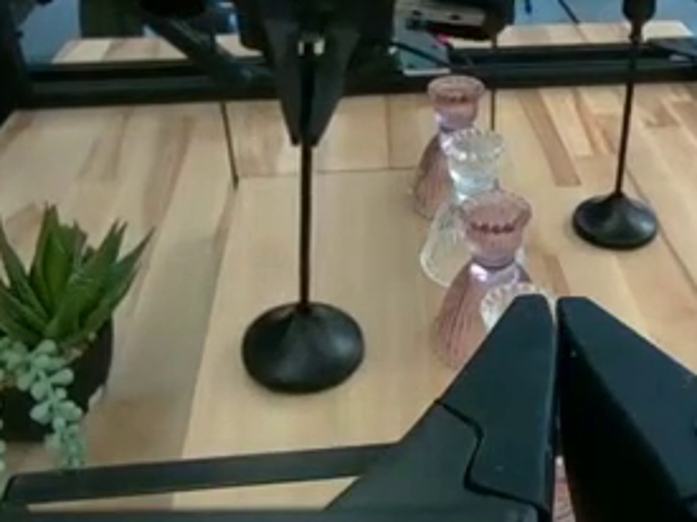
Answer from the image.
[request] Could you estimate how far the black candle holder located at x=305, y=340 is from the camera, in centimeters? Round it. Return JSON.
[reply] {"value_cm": 48}
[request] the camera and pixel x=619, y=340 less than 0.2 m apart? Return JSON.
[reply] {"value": true}
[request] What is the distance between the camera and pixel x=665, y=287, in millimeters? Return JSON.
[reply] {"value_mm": 578}
